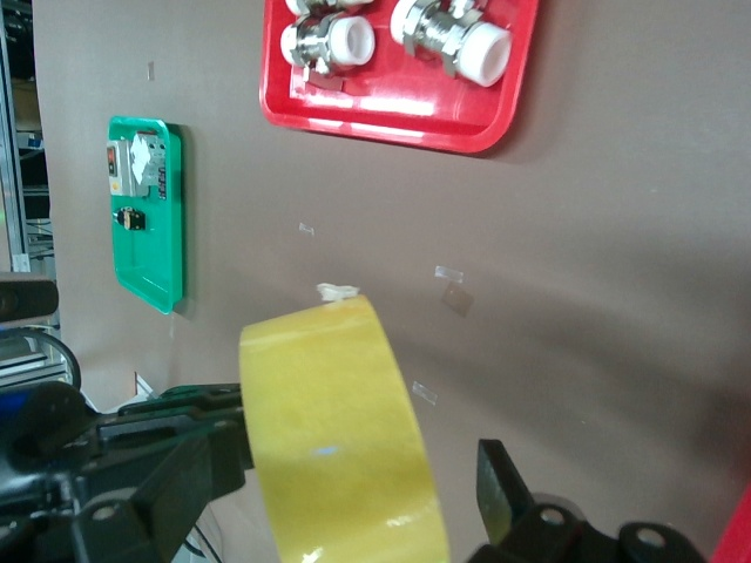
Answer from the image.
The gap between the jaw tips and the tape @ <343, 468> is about 2.1 cm.
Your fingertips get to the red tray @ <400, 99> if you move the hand 3.5 cm right, 20.5 cm up and 30.1 cm forward.
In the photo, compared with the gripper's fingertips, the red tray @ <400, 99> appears higher.
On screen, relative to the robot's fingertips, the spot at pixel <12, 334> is higher.
